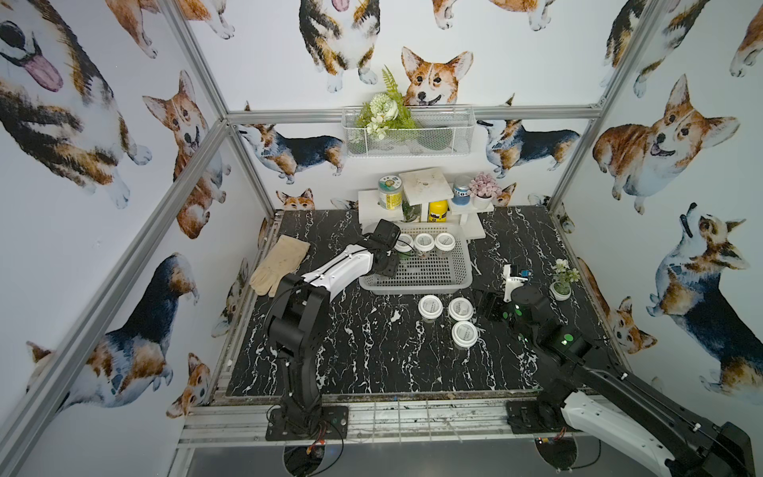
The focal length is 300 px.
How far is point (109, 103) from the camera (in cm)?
57.1
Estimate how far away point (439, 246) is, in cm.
101.7
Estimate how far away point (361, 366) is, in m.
0.843
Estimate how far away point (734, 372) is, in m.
0.603
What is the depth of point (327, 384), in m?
0.815
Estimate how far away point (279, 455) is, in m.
0.712
